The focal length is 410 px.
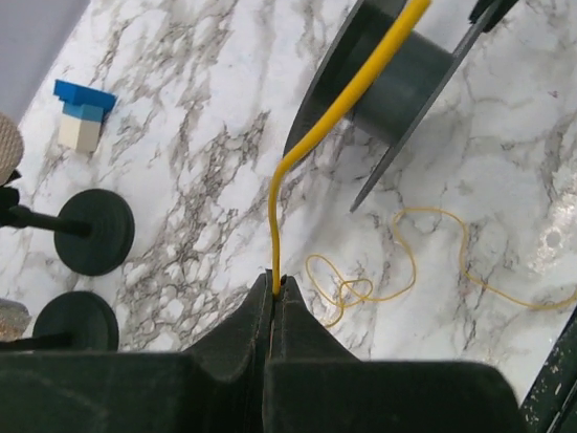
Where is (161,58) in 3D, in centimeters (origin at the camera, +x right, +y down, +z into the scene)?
(-16.5, -20.6, 54.4)

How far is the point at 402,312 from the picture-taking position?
1.356ft

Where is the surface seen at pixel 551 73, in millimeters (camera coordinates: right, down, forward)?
(269, -146, 417)

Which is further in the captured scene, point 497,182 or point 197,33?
point 197,33

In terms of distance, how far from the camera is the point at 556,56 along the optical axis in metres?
0.419

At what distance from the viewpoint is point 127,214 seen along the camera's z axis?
0.505 metres

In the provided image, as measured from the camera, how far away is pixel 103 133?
21.56 inches

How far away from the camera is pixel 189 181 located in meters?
0.502

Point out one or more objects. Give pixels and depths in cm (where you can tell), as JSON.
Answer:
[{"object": "spool", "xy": [403, 72], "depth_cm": 28.9}, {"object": "thin yellow-orange cable", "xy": [304, 151]}, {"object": "marble table", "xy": [423, 263], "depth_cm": 41.7}]

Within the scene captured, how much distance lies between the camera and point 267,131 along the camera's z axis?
19.17 inches

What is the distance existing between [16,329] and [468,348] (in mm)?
438

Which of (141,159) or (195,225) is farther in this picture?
(141,159)

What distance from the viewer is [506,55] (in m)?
0.432

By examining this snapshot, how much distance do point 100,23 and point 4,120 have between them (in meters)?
0.418

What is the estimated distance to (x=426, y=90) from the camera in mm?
286

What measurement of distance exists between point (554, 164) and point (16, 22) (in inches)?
25.82

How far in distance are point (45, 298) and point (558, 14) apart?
26.79 inches

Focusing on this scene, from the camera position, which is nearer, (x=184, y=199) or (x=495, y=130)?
(x=495, y=130)
